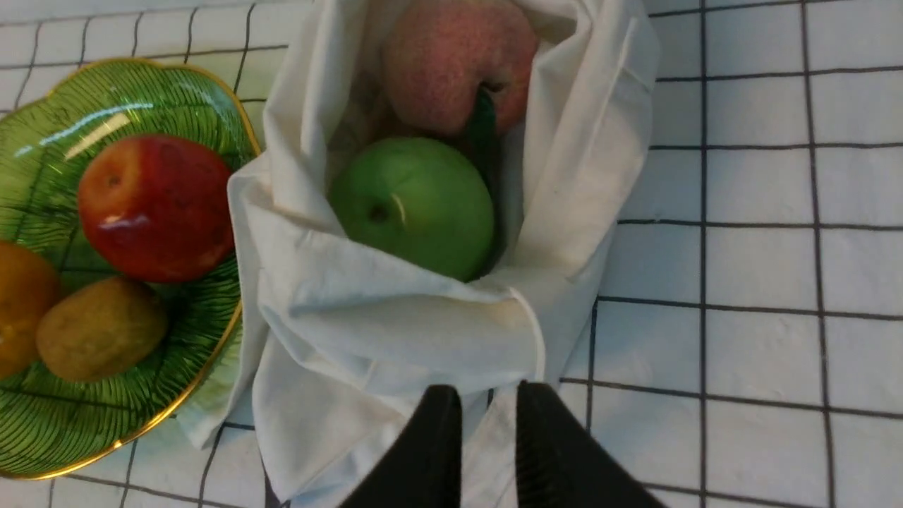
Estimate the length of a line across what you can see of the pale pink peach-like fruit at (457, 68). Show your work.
Actual size ≈ 7.4 cm
Edges: (380, 68), (531, 68)
Size in the image = 531 − 380 = 151 px
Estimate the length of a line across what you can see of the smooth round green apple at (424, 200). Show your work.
Actual size ≈ 7.4 cm
Edges: (343, 169), (494, 228)
Size in the image = √((494 − 343)² + (228 − 169)²) = 162 px
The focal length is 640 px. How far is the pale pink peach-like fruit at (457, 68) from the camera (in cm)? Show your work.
Distance = focal length × actual size ÷ size in the image = 640 × 7.4 ÷ 151 = 31.4 cm
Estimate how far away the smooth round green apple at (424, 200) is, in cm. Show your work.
Distance = focal length × actual size ÷ size in the image = 640 × 7.4 ÷ 162 = 29.2 cm
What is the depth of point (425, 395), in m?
0.108
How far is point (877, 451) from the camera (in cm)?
26.5
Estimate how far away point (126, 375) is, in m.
0.368
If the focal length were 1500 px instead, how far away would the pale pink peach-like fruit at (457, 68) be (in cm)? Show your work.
Distance = focal length × actual size ÷ size in the image = 1500 × 7.4 ÷ 151 = 73.5 cm
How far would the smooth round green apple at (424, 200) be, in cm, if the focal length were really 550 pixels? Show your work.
Distance = focal length × actual size ÷ size in the image = 550 × 7.4 ÷ 162 = 25.1 cm
